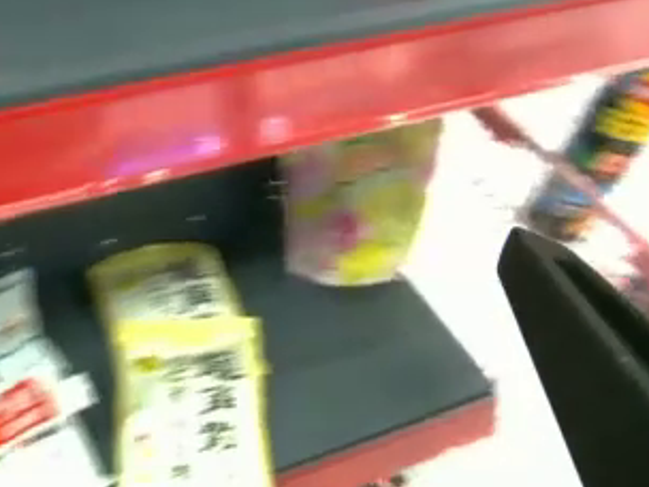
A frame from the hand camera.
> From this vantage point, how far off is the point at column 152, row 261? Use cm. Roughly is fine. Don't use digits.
Seventy-three centimetres.
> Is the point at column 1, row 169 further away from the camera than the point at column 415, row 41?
No.
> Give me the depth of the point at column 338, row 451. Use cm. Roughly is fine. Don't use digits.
Sixty-three centimetres.
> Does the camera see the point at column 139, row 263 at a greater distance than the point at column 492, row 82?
Yes.
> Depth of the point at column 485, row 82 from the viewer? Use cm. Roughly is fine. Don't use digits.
Thirty-five centimetres.
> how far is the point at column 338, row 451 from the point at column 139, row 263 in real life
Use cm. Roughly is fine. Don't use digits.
Twenty-eight centimetres.
